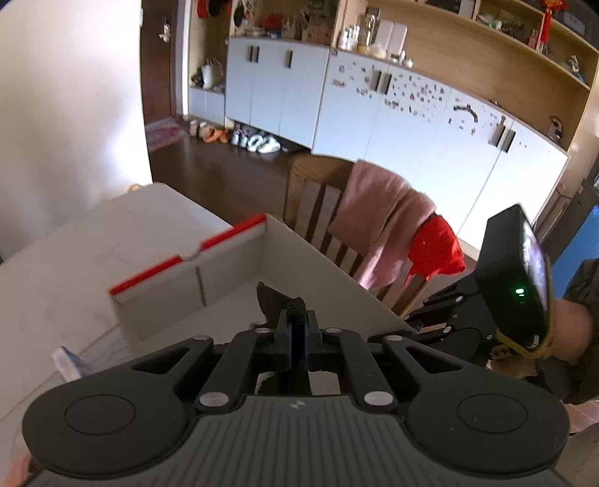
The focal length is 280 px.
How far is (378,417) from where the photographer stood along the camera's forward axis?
52 mm

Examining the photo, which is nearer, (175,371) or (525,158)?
(175,371)

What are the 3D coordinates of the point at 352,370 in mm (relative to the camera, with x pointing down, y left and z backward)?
(33, -15, -72)

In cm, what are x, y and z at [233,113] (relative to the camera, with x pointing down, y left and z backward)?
(-127.6, 59.4, -236.1)

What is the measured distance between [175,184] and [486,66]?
231.3cm

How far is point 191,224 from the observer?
1.551 feet

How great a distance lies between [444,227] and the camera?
53.9 centimetres

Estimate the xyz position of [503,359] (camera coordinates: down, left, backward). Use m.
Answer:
(0.071, -0.135, -0.135)

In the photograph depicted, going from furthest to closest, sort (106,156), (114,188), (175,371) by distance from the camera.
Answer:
(114,188) → (106,156) → (175,371)

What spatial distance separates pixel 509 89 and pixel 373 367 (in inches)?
80.36

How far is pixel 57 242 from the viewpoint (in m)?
0.39

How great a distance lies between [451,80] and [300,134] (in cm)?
122.8

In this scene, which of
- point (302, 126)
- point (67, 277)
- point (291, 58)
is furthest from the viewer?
point (302, 126)

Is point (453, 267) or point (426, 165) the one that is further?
point (426, 165)

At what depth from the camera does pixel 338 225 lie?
2.329 ft

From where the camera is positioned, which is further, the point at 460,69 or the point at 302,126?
the point at 302,126

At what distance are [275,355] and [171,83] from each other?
10.783 ft

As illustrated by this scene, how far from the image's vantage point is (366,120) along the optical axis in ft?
5.51

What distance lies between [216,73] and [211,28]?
0.55m

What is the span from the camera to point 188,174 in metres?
1.97

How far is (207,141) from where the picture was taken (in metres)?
2.40

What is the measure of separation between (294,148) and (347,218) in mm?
1771

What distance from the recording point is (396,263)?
63.8 cm
